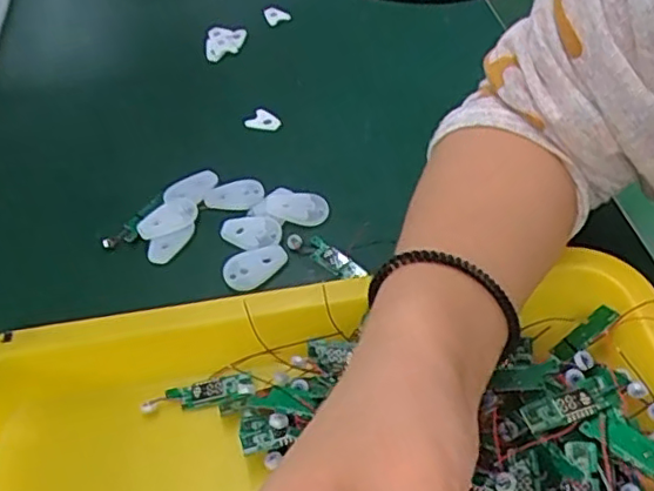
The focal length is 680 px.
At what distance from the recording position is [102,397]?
0.33 metres

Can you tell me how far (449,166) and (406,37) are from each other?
1.079ft

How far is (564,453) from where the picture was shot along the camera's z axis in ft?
0.87

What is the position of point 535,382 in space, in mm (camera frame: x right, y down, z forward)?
(89, 58, 289)

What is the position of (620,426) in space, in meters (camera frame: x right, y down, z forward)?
(0.116, 0.072, 0.266)

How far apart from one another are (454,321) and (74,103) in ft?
1.34

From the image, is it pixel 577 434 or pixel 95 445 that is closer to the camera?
pixel 577 434

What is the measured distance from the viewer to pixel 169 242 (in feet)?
1.31

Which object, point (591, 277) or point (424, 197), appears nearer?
point (424, 197)

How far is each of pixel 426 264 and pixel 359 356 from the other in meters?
0.04

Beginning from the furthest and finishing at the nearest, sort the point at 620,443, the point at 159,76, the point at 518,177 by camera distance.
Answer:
the point at 159,76 > the point at 518,177 > the point at 620,443

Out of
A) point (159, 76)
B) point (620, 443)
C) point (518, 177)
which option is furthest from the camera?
point (159, 76)

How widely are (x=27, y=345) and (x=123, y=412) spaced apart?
2.17 inches

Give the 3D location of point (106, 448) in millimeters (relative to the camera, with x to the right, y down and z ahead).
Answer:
(-99, 91, 312)

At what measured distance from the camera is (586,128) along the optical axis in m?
0.29

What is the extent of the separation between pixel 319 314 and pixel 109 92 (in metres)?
0.31

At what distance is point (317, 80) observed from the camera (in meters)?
0.60

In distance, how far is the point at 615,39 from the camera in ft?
0.87

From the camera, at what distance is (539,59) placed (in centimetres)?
30.0

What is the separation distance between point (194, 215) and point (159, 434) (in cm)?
13.9

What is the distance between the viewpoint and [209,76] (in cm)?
54.7

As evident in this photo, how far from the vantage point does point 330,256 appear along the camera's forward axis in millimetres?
379

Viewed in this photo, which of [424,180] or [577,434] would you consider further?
[424,180]
